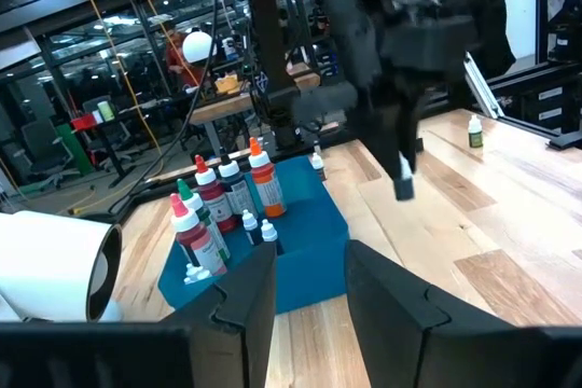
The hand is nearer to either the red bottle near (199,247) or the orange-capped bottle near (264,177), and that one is the red bottle.
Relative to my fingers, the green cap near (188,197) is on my left.
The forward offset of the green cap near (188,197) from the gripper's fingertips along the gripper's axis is 28 cm.
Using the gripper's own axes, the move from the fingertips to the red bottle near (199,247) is 10 cm left, 12 cm down and 24 cm forward.
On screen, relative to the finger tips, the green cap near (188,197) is higher.
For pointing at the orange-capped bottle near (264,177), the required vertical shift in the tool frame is down.
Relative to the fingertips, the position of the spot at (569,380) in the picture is lower.
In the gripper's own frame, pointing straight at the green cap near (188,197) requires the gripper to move down.
